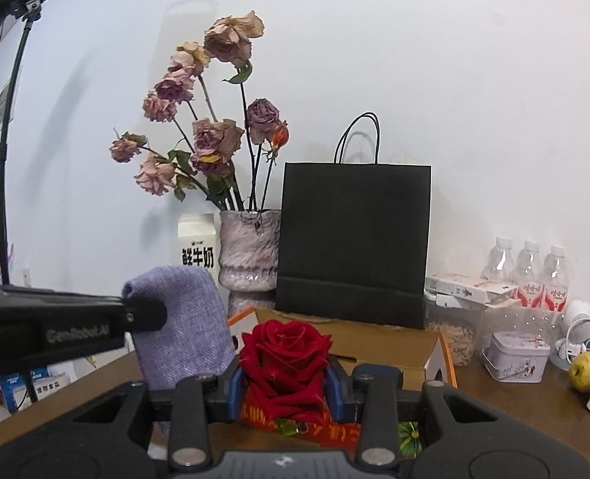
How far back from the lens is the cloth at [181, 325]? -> 206 millimeters
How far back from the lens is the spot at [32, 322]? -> 65 millimeters
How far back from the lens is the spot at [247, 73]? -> 400 millimeters
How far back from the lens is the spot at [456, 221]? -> 552 millimeters
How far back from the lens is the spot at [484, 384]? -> 402 millimeters
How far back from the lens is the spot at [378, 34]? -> 562 millimeters
